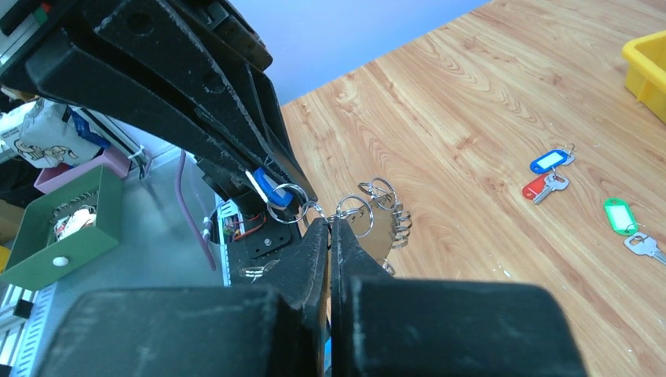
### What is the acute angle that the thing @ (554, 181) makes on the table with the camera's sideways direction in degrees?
38 deg.

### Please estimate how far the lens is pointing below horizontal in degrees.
48 deg.

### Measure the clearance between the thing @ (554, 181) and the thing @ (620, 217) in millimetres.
42 millimetres.

